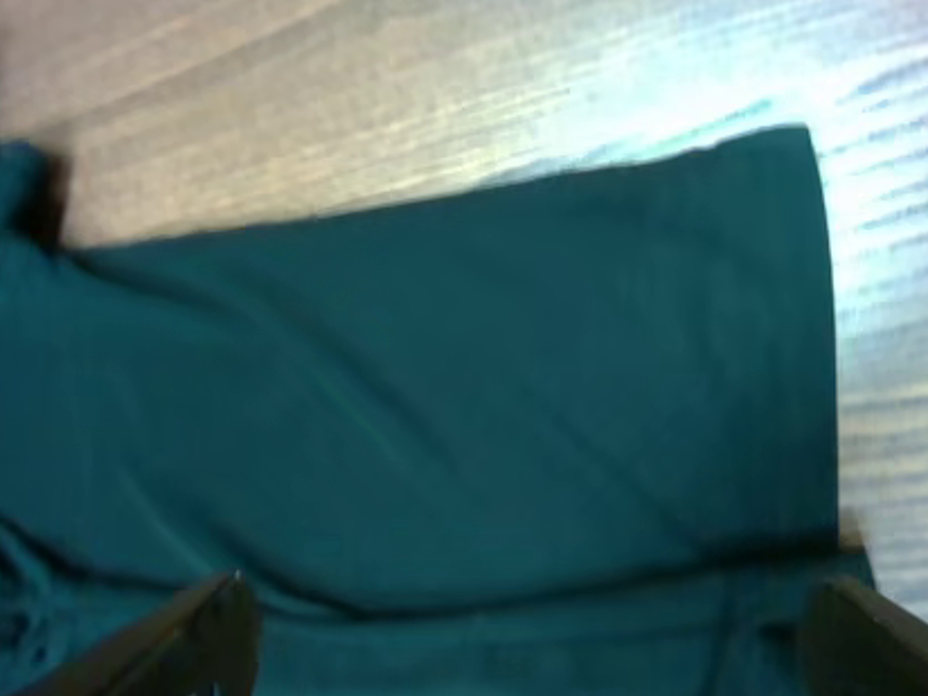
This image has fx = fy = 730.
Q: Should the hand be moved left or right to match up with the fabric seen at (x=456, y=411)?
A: Left
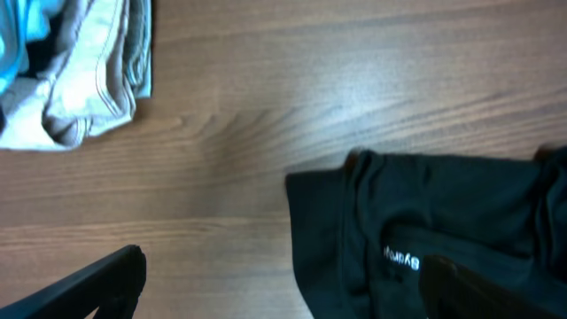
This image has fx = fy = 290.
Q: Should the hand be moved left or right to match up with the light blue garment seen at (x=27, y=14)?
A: Left
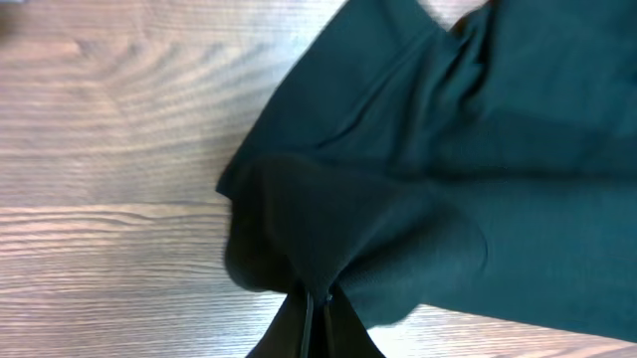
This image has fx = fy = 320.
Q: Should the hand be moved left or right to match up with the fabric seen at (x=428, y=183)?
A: Right
